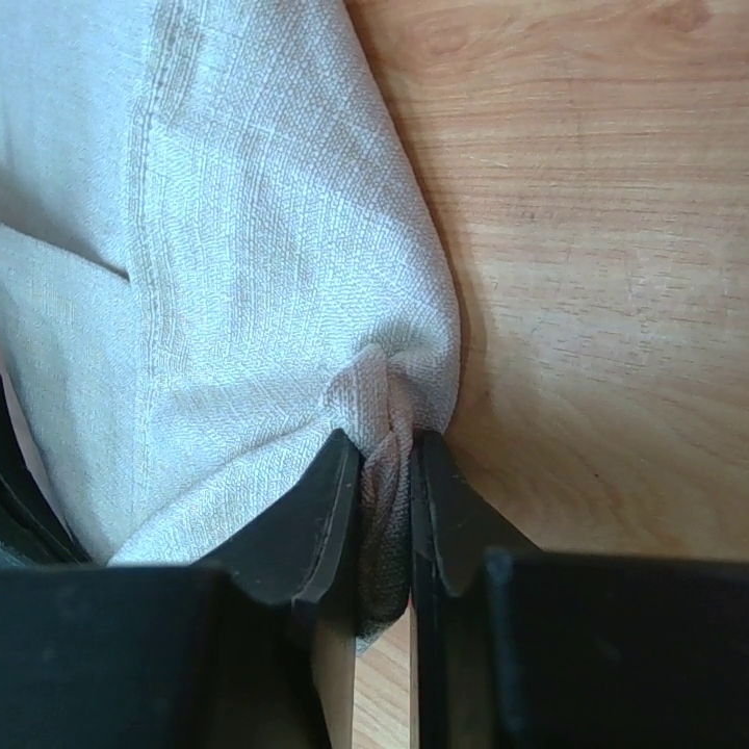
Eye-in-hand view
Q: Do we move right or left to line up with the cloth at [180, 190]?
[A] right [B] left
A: [B] left
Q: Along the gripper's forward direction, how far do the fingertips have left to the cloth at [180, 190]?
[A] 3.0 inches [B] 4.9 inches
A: [A] 3.0 inches
